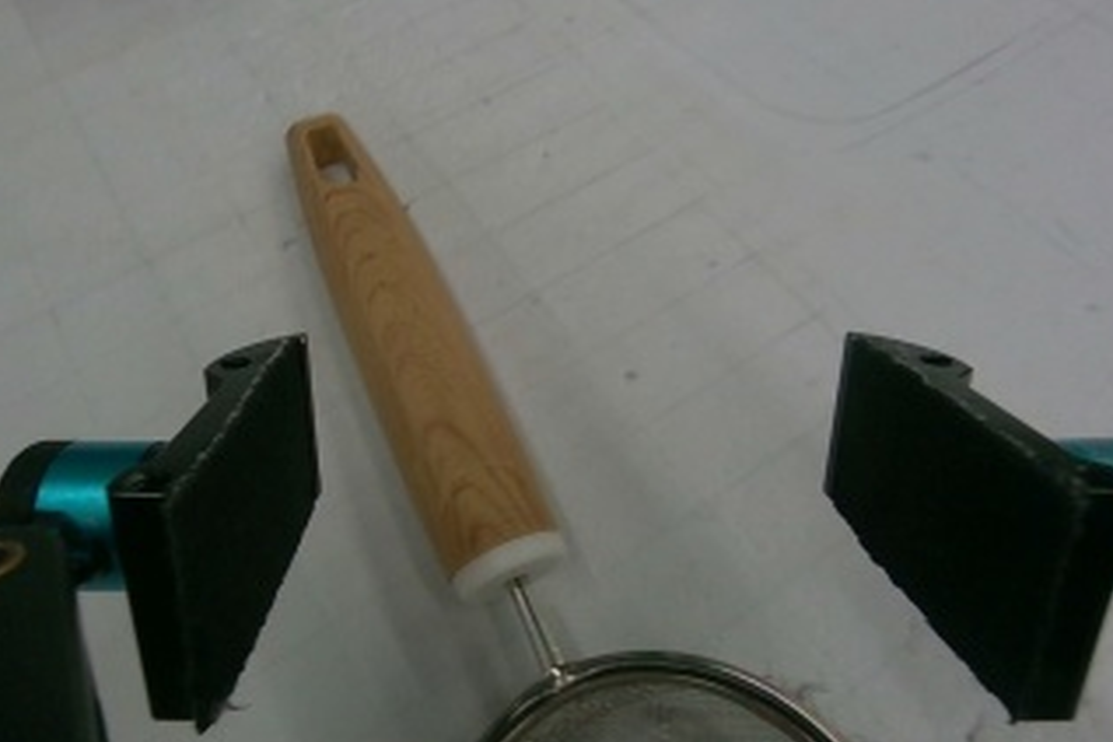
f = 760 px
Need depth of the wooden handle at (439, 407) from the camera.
approx. 13.3 cm
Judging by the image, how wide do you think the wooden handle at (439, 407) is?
approx. 2.2 cm
